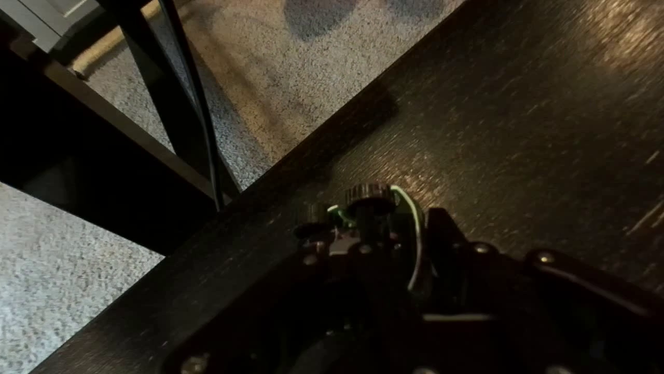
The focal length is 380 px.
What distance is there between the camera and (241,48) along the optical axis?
105.4 cm

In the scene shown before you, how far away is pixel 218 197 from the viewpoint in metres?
0.369

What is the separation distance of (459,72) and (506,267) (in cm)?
19.1

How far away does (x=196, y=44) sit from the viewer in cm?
114.3

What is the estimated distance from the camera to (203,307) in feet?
0.827

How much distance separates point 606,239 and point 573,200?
0.025 meters

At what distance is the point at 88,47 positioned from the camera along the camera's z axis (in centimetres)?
134.4

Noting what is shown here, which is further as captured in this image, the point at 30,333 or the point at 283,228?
the point at 30,333

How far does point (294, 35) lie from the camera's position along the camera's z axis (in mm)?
997

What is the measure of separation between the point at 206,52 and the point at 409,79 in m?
0.985

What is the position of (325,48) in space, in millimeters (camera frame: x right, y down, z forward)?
(-23, -348, 934)

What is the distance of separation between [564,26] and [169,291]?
0.324 meters

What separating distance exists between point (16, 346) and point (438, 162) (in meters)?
1.019

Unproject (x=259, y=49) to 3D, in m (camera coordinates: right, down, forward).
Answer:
(-0.204, -0.377, 1.023)

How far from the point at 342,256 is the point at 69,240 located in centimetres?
103.8

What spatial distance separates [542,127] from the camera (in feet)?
0.753

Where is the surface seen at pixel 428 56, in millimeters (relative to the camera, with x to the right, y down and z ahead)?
(70, -99, 284)

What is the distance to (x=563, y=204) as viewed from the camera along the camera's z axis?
0.206m

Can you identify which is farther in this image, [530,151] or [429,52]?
[429,52]

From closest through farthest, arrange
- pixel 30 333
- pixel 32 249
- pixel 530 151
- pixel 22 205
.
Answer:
1. pixel 530 151
2. pixel 30 333
3. pixel 32 249
4. pixel 22 205

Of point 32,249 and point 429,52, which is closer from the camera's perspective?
point 429,52

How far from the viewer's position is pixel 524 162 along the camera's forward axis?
0.223m

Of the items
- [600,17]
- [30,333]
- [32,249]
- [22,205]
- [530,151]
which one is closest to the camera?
[530,151]
